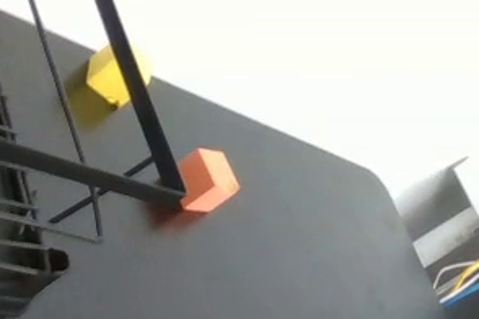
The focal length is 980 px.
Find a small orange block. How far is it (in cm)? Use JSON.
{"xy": [207, 179], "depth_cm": 78.4}
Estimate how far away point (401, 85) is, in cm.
104.3
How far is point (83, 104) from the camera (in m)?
0.762
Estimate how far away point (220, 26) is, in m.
0.884
